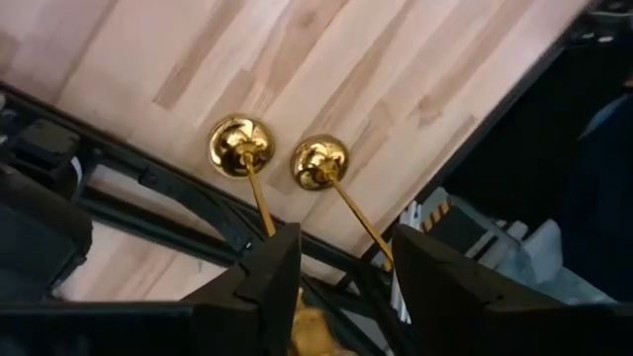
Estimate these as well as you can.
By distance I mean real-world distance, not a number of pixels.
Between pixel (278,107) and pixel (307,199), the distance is 12.7 cm.
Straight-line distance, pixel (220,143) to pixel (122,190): 10.3 cm.
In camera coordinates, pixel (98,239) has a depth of 31.2 cm.
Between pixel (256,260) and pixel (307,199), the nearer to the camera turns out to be pixel (256,260).
